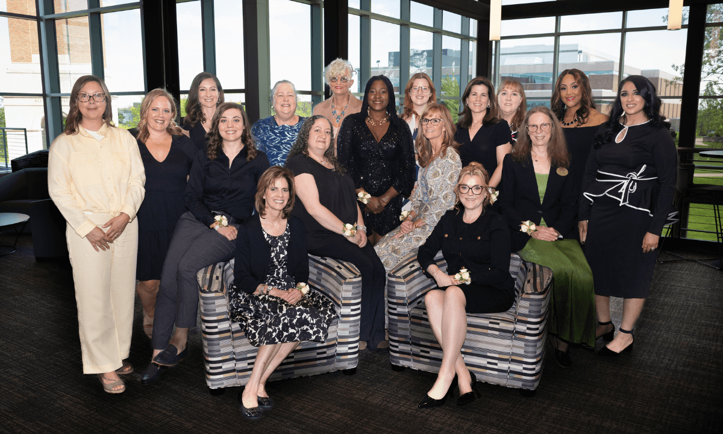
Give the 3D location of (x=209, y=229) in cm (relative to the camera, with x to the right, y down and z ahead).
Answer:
(-94, 8, 328)

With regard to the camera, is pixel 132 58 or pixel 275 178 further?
pixel 132 58

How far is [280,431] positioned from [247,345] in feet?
1.85

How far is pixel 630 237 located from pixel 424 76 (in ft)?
6.33

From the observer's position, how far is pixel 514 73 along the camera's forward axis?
11.2 meters

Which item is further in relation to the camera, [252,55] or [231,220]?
[252,55]

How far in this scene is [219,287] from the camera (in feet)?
9.80

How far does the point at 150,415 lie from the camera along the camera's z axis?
2807 millimetres

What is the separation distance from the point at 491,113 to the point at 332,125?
1.26 m

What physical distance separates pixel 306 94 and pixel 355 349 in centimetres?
695

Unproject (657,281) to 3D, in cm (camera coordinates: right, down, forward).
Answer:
(308, 67, 550)

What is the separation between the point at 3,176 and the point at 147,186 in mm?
5860

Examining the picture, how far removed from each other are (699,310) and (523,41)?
770 centimetres

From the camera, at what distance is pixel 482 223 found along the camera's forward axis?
10.3 feet

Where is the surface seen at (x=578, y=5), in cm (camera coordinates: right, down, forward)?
(336, -329, 818)

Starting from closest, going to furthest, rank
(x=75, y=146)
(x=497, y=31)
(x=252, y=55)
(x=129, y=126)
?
(x=75, y=146) < (x=497, y=31) < (x=252, y=55) < (x=129, y=126)

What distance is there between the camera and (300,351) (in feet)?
10.3

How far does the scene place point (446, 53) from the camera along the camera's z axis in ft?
40.1

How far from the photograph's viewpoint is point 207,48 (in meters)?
8.86

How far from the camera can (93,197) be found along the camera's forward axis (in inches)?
115

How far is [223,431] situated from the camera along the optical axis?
2.65 m

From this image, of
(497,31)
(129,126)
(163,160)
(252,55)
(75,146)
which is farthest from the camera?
(129,126)

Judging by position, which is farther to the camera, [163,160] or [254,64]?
[254,64]
